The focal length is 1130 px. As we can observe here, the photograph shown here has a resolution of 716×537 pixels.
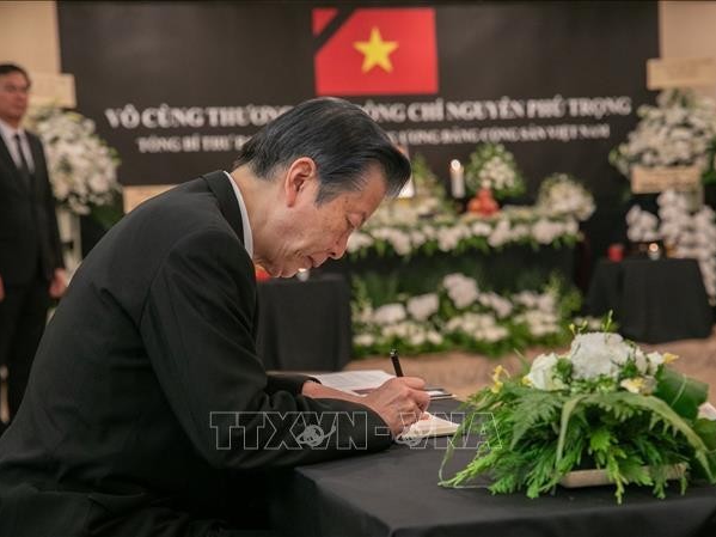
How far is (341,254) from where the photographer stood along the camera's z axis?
2014 millimetres

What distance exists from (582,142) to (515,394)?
290 inches

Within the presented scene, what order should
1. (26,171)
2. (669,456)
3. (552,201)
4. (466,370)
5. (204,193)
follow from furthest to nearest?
(552,201), (466,370), (26,171), (204,193), (669,456)

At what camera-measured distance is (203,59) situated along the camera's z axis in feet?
26.8

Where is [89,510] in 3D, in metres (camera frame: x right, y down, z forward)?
(-0.40, 0.36, 1.70)

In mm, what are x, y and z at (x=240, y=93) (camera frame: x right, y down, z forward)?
(-847, -1262, 8179)

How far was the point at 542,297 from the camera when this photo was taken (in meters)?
7.02

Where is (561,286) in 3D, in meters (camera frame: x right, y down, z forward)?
(1.28, 0.11, 7.14)

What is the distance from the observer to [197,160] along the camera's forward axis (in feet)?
26.6

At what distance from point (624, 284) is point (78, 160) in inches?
132

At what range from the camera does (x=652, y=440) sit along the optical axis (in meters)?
1.53

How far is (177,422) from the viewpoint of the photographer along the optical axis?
1760 millimetres

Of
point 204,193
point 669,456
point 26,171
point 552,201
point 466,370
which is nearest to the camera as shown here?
point 669,456

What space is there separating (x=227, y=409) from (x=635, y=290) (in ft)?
18.5

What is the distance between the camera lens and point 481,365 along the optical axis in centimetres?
674

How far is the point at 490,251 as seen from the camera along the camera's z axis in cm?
701

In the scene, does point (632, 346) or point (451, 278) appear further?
point (451, 278)

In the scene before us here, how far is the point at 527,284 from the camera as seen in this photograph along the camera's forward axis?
708cm

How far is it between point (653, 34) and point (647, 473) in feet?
25.9

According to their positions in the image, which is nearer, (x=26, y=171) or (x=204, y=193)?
(x=204, y=193)

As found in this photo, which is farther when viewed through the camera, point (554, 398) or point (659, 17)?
point (659, 17)

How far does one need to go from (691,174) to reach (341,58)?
103 inches

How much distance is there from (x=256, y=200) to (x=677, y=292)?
18.4 feet
